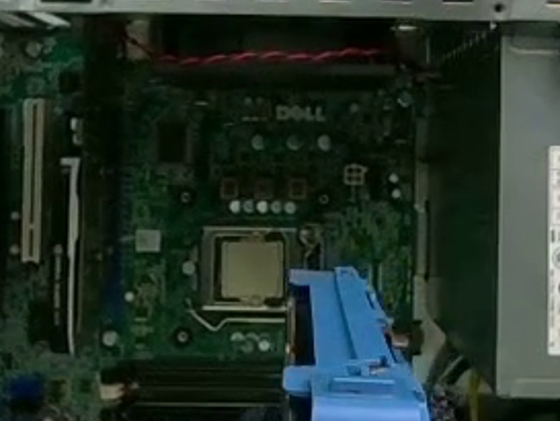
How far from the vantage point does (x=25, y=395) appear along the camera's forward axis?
0.445m

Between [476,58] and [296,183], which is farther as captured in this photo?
[296,183]

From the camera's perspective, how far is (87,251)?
38.1 centimetres

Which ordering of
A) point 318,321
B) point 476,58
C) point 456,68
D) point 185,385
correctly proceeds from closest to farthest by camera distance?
point 318,321 < point 476,58 < point 456,68 < point 185,385

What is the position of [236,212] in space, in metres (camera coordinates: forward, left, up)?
(0.441, 0.023, 0.000)

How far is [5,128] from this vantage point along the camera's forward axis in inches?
17.12

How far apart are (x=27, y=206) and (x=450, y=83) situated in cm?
22.5

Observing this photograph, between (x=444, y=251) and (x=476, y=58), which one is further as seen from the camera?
(x=444, y=251)

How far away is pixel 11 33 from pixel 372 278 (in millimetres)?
236

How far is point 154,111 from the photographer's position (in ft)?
1.440

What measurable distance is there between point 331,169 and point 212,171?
0.064 m

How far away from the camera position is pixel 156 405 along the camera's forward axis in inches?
17.38

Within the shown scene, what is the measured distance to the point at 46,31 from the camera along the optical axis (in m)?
0.435

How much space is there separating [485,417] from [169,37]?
11.22 inches

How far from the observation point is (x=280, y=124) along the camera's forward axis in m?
0.439

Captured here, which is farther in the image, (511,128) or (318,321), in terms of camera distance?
(511,128)

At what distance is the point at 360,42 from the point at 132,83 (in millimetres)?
178

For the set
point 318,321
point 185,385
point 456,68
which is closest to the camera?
point 318,321

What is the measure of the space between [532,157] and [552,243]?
0.033 metres

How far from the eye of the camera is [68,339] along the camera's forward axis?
14.85 inches

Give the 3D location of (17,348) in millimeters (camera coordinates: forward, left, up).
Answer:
(448, 140, -72)

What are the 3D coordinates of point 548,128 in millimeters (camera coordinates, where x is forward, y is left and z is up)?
(299, -100, 31)

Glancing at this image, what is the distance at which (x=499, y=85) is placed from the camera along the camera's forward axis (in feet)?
0.983
